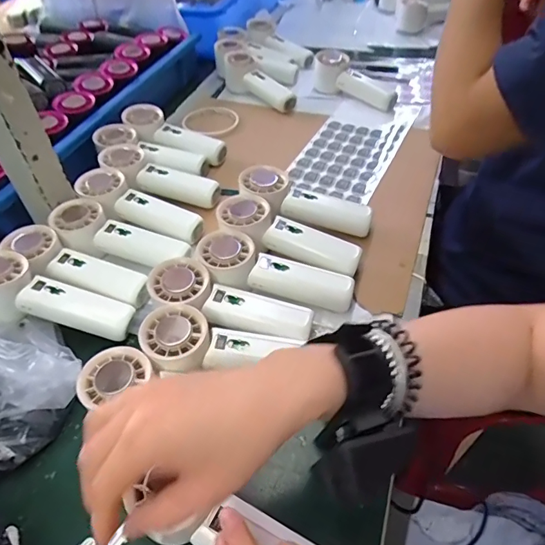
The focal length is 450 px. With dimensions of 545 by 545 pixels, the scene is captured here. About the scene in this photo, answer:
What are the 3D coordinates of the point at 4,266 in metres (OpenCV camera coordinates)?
(-0.255, -0.006, 0.430)

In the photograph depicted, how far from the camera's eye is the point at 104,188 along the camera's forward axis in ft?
1.75

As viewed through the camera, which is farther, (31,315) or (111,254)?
(111,254)

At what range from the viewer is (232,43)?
32.04 inches

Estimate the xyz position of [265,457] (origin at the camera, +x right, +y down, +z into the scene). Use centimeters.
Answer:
(-0.4, 9.6, 23.5)

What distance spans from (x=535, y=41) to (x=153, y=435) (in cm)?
46.2

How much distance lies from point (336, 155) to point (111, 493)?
0.53 meters

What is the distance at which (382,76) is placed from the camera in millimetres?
828

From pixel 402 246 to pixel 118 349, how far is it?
31.6cm

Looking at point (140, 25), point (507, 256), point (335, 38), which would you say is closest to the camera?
point (507, 256)

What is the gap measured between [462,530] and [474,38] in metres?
0.55

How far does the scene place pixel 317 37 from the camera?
1.04 meters

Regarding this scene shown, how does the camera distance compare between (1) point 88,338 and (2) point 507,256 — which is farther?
(2) point 507,256

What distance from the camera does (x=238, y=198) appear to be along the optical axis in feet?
1.65

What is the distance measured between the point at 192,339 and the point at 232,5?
0.73 metres

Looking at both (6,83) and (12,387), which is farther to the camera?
(6,83)

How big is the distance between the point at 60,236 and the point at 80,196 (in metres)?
0.06

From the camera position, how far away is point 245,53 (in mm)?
816

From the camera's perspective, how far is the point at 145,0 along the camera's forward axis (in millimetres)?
824

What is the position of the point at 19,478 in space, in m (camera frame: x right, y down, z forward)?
(-0.201, 0.163, 0.358)

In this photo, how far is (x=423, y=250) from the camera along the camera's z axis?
50.6cm

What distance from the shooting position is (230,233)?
0.47 m

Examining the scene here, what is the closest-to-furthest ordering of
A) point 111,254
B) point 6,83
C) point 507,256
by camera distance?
point 6,83, point 111,254, point 507,256
